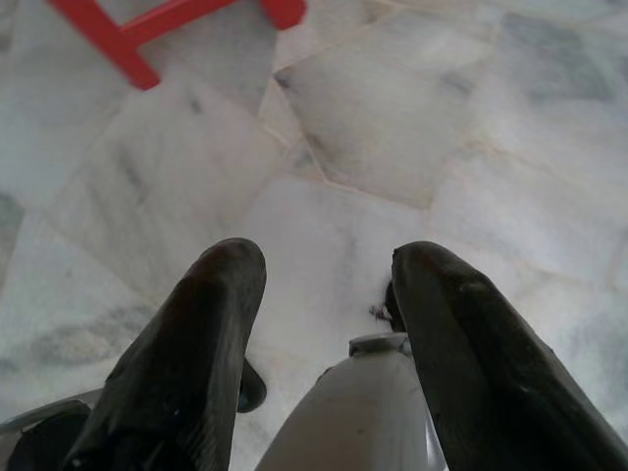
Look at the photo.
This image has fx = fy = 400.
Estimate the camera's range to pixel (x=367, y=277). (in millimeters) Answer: I'd estimate 652 millimeters.
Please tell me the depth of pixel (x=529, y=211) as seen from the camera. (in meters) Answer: Its depth is about 0.626 meters.
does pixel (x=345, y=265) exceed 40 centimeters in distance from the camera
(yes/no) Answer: yes
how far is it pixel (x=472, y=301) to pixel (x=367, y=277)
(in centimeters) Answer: Around 59.2 centimeters.
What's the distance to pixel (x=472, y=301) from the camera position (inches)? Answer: About 2.6 inches.
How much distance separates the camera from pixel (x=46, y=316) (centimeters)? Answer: I'd say 74.2 centimeters.
